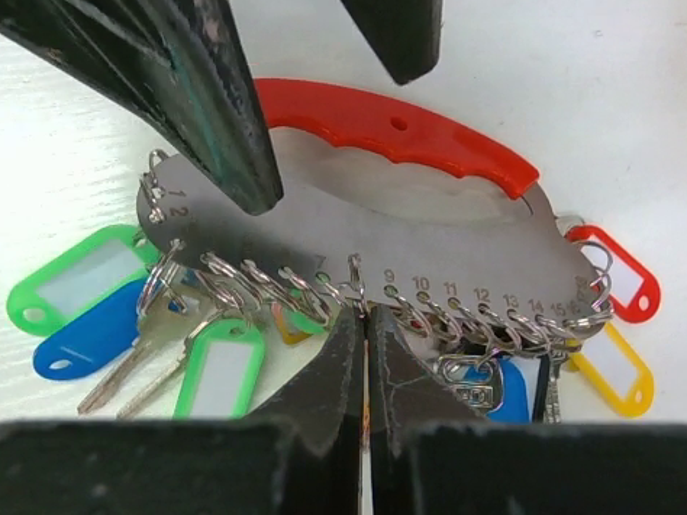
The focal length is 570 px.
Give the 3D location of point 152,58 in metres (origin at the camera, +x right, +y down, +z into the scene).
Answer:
(-0.031, -0.033, 0.094)

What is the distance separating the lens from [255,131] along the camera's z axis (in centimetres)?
9.9

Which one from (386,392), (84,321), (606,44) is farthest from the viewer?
(606,44)

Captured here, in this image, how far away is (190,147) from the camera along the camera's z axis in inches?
4.39

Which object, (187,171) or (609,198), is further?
(609,198)

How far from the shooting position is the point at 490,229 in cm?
18.0

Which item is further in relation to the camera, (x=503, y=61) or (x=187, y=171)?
(x=503, y=61)

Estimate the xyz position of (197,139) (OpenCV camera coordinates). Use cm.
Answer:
(-2.7, -2.2, 10.7)

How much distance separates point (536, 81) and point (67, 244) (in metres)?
0.184

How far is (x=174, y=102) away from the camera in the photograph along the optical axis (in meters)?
0.101

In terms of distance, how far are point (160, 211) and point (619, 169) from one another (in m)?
0.179

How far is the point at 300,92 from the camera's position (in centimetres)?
18.7

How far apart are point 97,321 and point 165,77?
0.372ft

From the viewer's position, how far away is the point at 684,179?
0.229m

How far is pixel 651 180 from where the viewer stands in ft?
0.743

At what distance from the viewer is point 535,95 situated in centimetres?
22.2

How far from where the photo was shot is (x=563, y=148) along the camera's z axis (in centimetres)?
22.2

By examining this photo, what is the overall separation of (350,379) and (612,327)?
16.0 cm

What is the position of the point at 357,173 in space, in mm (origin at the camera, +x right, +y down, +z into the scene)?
(5, -30, 202)

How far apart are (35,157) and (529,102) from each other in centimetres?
18.1

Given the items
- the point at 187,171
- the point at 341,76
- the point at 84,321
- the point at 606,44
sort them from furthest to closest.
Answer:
the point at 606,44 > the point at 341,76 > the point at 84,321 > the point at 187,171

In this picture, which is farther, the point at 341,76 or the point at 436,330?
the point at 341,76

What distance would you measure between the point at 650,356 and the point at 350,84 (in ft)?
0.518
